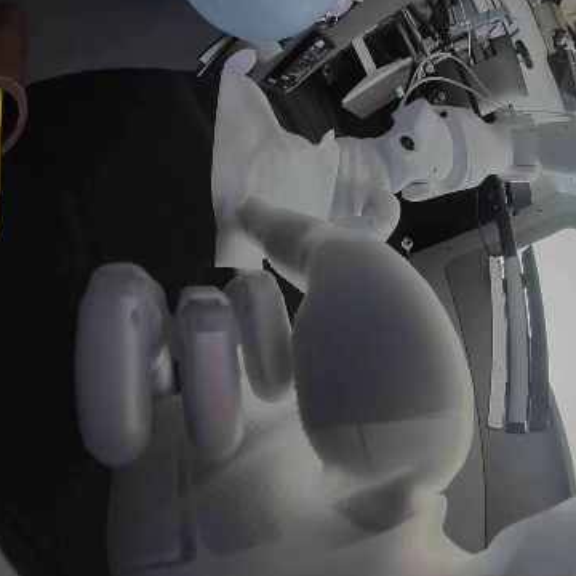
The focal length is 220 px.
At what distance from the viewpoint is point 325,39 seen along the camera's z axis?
0.410 m

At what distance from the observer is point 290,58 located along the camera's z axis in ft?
1.442

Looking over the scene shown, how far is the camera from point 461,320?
144.4cm

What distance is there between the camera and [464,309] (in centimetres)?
149.1

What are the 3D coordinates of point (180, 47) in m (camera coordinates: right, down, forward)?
(-0.188, -0.321, 0.244)

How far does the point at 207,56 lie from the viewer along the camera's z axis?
0.300 m

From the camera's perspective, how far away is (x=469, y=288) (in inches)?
62.62

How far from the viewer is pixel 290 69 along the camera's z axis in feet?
1.541

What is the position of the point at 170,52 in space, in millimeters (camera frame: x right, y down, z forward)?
(-201, -310, 239)

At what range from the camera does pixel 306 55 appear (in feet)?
1.433

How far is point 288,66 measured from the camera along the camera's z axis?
1.482 feet
